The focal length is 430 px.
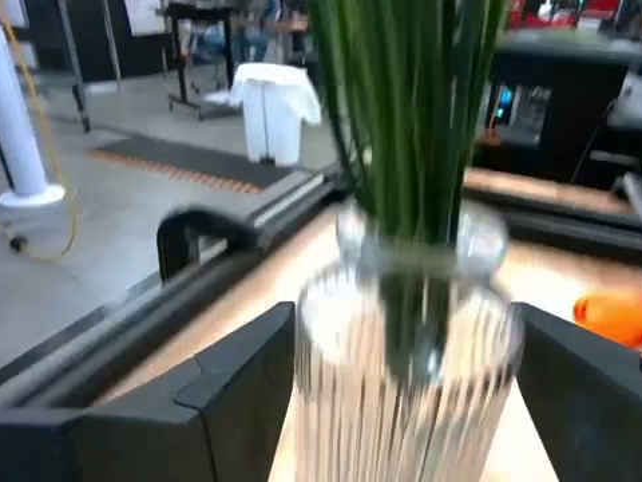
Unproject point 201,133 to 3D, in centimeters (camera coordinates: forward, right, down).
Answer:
(363.4, -96.0, -87.5)

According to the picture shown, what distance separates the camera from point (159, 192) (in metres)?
2.61

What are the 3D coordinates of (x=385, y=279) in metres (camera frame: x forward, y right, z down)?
(0.086, 0.013, 0.008)

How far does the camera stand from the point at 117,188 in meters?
2.63

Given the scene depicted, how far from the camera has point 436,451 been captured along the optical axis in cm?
8.9

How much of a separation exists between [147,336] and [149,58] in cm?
552.0

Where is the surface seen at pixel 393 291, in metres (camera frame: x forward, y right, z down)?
(0.086, 0.015, 0.010)

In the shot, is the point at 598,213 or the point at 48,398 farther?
the point at 598,213

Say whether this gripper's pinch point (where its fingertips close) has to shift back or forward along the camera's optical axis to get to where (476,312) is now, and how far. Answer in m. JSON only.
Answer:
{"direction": "back", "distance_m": 0.021}

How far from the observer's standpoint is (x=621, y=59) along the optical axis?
0.55m

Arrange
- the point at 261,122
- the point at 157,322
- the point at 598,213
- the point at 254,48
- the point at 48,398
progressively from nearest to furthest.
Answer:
the point at 48,398, the point at 157,322, the point at 598,213, the point at 261,122, the point at 254,48

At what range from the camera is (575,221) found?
37.3cm

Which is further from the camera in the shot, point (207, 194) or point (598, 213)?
point (207, 194)

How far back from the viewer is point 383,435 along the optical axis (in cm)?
8.9

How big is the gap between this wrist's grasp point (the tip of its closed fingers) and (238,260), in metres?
0.21

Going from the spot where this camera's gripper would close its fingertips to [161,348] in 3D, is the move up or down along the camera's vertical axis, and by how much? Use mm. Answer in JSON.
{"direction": "down", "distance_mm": 39}

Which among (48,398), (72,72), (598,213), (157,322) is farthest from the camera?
(72,72)

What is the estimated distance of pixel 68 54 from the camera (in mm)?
3446

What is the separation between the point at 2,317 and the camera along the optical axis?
5.277 ft

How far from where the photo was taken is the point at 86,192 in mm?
2578

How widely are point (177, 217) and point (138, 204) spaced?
2.32m

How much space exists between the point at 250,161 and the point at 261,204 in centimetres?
72.0

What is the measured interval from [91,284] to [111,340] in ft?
5.75

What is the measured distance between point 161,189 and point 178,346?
100.46 inches

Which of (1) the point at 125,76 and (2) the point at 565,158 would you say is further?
(1) the point at 125,76

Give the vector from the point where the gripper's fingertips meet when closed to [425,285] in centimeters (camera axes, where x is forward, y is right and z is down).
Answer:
(-2.3, 0.0, -1.1)

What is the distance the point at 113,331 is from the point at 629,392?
231 mm
